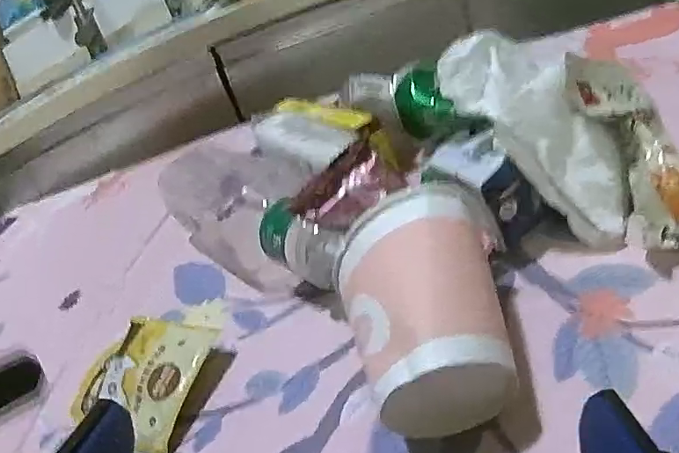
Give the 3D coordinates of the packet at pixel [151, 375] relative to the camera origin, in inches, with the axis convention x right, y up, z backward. (-4.3, -2.6, -10.8)
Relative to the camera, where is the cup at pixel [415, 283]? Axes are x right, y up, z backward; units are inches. (0.9, -0.5, -7.8)
